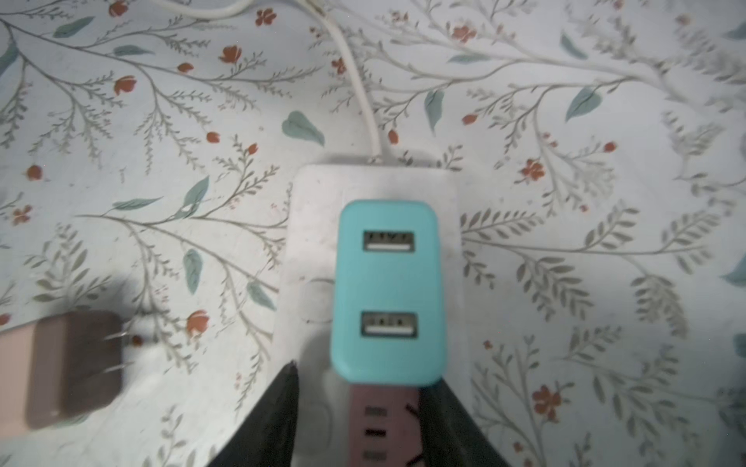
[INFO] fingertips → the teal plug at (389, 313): 5 cm
